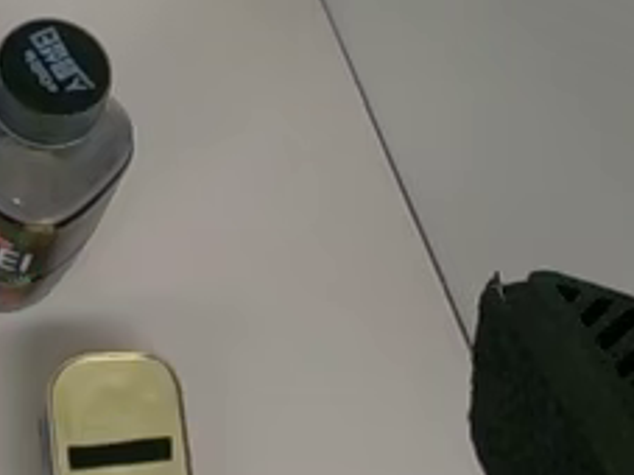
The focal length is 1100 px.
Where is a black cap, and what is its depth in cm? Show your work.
Location: (48, 76)
Endpoints: (23, 134), (77, 27)
Apparent span = √((77 − 23)² + (134 − 27)²) = 120 px
True span ≈ 4.2 cm
Distance from the camera = focal length × true span / apparent span = 1100 × 4.2 / 120 = 38.5 cm
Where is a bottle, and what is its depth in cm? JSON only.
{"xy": [29, 141], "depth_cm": 37.2}
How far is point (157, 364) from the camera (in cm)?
45.9
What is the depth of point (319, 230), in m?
0.561
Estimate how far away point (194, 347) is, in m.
0.519
